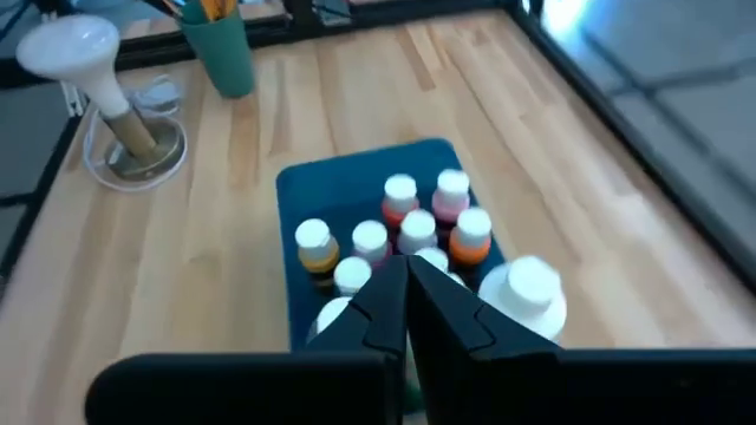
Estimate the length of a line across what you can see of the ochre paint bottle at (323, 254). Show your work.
Real size ~ 3.2 cm
Edge pixels: (302, 265), (338, 247)
Size in pixels = sqrt((338 - 302)**2 + (265 - 247)**2) = 40 px
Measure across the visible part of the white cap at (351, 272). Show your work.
Real size ~ 2.3 cm
Edge pixels: (338, 286), (365, 259)
Size in pixels = sqrt((365 - 338)**2 + (286 - 259)**2) = 38 px
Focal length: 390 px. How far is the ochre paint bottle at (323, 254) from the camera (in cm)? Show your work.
Depth = focal length * real size / size in pixels = 390 * 3.2 / 40 = 31.2 cm
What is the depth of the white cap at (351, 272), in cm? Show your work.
Depth = focal length * real size / size in pixels = 390 * 2.3 / 38 = 23.6 cm
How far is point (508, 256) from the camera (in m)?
0.40
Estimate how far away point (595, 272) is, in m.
0.38
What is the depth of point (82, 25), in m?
0.40
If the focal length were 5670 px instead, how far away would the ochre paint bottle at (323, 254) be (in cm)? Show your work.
Depth = focal length * real size / size in pixels = 5670 * 3.2 / 40 = 453.6 cm
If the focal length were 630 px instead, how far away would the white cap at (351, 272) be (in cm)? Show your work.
Depth = focal length * real size / size in pixels = 630 * 2.3 / 38 = 38.1 cm
